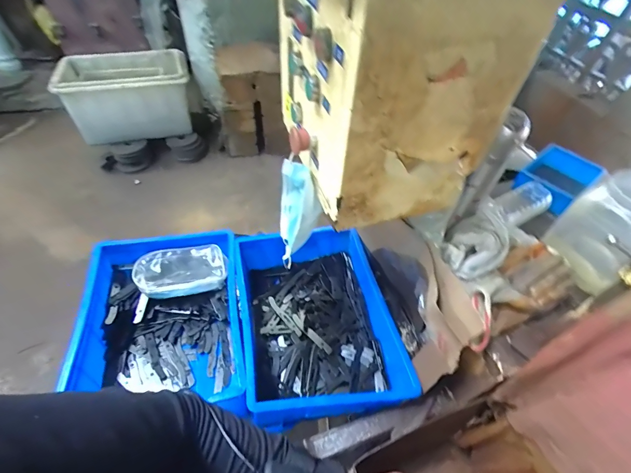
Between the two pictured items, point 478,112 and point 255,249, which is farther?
point 255,249

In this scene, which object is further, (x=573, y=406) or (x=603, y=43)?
(x=603, y=43)

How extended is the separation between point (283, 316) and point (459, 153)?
19.95 inches

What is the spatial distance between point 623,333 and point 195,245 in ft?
2.524

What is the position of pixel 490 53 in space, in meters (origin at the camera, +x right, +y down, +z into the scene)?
(0.167, -0.175, 0.315)

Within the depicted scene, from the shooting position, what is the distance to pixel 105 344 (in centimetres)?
68.2

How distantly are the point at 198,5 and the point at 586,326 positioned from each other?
7.337 ft

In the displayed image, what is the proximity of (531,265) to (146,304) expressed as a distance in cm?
76.2

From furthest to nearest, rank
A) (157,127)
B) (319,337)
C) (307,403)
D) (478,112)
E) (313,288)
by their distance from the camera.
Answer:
(157,127) > (313,288) > (319,337) > (307,403) > (478,112)

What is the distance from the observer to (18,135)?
2.054 m

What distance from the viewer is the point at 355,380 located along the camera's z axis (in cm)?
65.4

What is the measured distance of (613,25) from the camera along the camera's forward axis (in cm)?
200.2

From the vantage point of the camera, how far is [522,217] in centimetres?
63.0

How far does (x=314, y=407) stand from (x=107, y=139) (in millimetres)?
2095

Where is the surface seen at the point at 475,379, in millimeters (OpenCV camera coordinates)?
(265, 238, 548)

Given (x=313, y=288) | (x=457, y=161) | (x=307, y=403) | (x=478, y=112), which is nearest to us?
(x=478, y=112)

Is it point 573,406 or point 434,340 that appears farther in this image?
point 434,340

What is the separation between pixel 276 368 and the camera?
2.172 feet

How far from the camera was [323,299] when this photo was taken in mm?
768

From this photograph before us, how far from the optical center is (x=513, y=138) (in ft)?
1.558

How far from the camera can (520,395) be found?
0.495m

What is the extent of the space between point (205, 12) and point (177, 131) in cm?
71.9

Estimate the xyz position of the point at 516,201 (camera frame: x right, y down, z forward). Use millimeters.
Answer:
(425, -74, 696)
